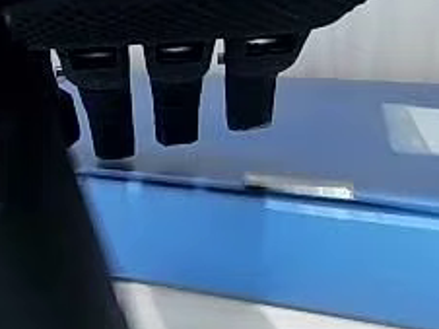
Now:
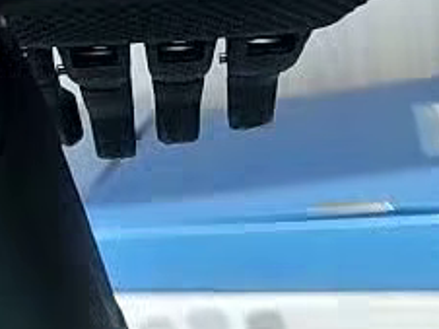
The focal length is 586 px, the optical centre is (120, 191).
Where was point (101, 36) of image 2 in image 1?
on the gripper
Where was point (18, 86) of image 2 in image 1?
on the gripper
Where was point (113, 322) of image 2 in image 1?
on the gripper
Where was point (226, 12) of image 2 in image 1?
on the gripper
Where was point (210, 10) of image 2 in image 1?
on the gripper
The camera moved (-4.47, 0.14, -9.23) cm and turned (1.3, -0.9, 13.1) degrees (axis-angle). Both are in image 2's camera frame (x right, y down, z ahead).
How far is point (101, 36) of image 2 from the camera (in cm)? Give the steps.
Match in image 1: it moves with the camera, so can't triangulate
Depth by eye ≈ 8.1 cm
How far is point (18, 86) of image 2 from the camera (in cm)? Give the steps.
Match in image 1: it moves with the camera, so can't triangulate
Depth by eye ≈ 6.4 cm
